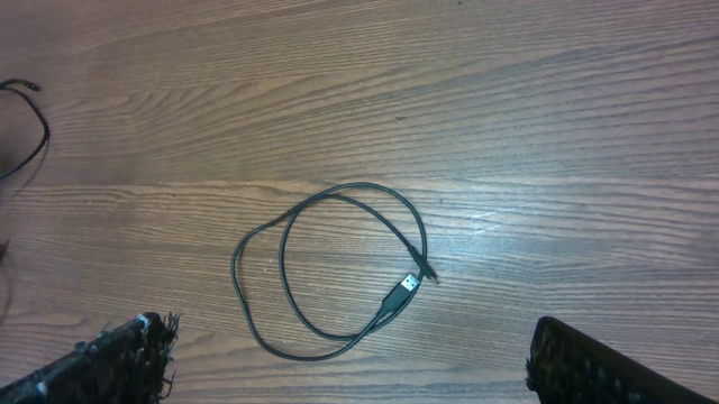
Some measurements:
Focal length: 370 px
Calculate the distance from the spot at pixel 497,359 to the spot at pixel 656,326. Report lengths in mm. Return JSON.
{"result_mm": 120}
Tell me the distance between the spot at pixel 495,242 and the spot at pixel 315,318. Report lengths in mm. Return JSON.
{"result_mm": 182}
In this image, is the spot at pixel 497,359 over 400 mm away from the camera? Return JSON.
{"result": false}
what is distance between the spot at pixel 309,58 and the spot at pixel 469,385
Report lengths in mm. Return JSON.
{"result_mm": 362}
